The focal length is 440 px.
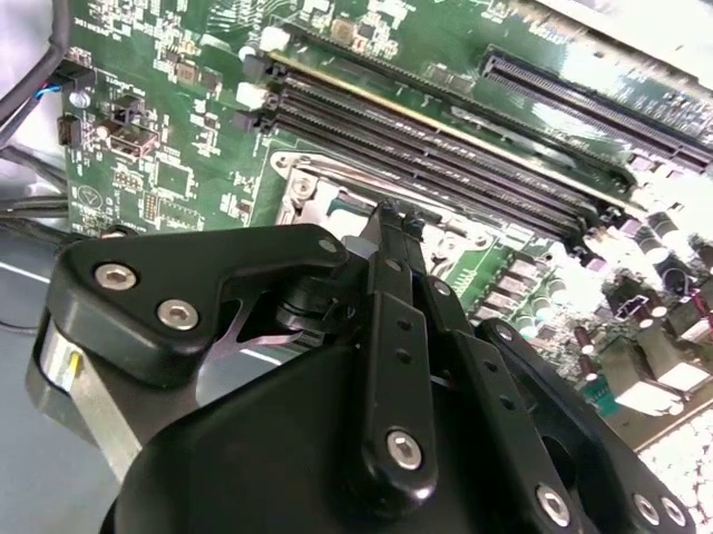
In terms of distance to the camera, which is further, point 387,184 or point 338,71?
point 387,184

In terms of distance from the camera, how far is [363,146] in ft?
0.577

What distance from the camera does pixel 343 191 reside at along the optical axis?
18.8 centimetres

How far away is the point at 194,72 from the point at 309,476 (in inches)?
6.29

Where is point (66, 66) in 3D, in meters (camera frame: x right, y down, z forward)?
(-0.113, -0.078, 0.171)

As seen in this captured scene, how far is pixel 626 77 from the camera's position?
14.9cm

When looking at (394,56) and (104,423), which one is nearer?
(104,423)

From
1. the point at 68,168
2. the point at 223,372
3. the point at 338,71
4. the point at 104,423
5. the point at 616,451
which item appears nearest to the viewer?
the point at 104,423

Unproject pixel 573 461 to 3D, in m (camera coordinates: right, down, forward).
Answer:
(0.046, 0.041, 0.092)

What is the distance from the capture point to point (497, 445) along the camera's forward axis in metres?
0.072

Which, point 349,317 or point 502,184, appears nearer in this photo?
point 349,317

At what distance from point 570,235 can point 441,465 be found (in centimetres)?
14.3

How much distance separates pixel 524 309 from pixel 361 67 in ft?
0.455

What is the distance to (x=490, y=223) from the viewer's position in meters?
0.192

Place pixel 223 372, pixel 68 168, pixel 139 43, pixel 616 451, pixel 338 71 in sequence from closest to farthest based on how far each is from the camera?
1. pixel 616 451
2. pixel 338 71
3. pixel 139 43
4. pixel 68 168
5. pixel 223 372

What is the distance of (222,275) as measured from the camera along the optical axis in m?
0.085

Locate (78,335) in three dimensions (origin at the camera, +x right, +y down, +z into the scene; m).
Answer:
(-0.044, 0.011, 0.070)

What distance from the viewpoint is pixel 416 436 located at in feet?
0.215

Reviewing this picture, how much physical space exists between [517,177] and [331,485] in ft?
0.490

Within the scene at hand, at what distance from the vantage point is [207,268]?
0.277 feet

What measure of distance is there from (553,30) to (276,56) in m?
0.091

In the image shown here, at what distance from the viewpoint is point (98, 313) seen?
0.067 metres

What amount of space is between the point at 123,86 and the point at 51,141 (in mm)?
68
